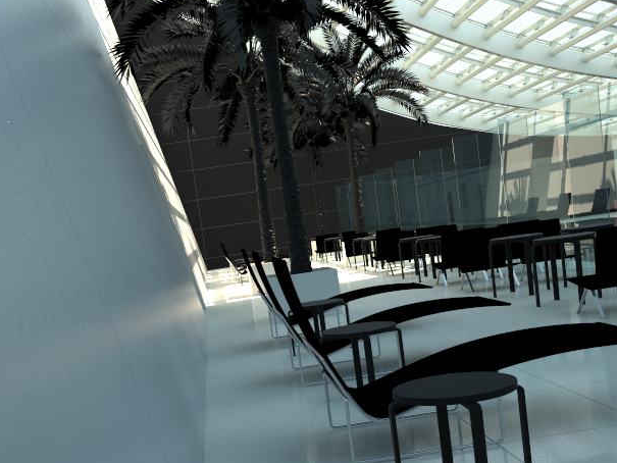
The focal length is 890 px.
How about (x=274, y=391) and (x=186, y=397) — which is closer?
(x=186, y=397)

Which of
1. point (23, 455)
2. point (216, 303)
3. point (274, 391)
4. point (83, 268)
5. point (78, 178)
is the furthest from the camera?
point (216, 303)

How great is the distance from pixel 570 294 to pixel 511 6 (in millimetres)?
14372

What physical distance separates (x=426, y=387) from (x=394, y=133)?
34.9m

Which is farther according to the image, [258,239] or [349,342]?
[258,239]

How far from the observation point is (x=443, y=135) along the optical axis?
38738mm

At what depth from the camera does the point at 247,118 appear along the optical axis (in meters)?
37.8

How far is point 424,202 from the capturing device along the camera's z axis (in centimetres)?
2367

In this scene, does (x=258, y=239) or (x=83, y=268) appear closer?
(x=83, y=268)

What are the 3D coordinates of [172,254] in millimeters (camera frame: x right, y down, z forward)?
(-1786, 304, 11680)

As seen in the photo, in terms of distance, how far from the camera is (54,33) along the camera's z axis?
21.5 ft

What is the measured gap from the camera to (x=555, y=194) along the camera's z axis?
15.0 metres

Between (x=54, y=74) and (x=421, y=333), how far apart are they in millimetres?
5353

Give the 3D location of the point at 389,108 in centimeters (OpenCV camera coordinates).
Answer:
(328, -497, 3794)

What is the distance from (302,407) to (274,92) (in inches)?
296

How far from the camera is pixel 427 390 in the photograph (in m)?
3.98

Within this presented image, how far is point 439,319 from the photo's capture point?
10.5 metres

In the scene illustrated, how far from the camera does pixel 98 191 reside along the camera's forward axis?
529 cm

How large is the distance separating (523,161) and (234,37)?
21.2 ft

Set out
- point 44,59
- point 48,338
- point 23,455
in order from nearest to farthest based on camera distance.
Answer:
point 23,455 → point 48,338 → point 44,59

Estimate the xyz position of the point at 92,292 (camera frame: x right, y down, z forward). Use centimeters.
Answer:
(-86, 24, 351)

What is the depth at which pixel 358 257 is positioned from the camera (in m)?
26.3

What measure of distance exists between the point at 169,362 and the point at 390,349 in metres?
3.60
